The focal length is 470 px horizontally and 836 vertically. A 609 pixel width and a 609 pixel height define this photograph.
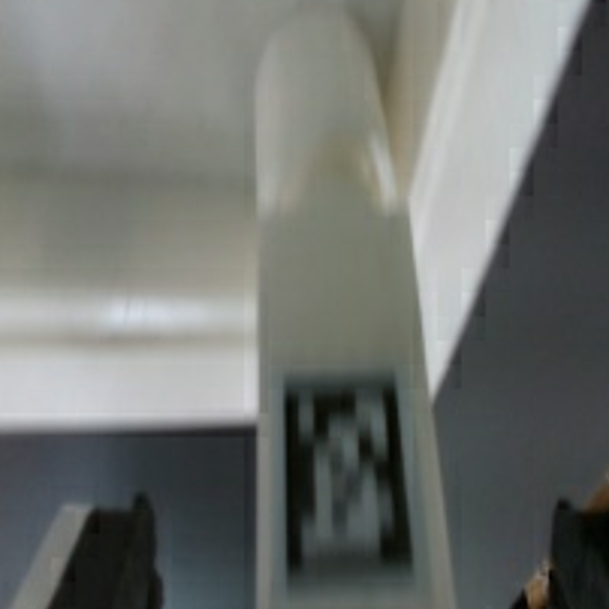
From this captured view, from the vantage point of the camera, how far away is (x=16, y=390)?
129 mm

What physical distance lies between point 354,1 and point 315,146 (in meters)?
0.027

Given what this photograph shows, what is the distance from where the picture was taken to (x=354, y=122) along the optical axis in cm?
10.9

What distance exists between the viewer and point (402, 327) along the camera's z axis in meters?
0.090

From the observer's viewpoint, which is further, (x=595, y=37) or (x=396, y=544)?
(x=595, y=37)

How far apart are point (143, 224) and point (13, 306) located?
33 millimetres

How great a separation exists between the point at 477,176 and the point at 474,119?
0.011 m

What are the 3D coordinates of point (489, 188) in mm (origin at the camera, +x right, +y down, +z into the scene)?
(45, -16, 114)

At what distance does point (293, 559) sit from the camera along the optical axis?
3.11 inches

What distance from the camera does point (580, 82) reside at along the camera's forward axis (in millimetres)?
139

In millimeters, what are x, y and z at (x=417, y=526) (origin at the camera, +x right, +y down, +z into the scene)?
(19, 21, 80)

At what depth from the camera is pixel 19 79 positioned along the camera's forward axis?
119 mm

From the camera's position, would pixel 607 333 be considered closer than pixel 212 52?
No

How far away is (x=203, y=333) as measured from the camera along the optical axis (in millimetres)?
129

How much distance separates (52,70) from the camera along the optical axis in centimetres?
11.9

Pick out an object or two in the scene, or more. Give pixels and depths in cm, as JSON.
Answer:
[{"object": "leg", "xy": [336, 257], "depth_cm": 9.4}]
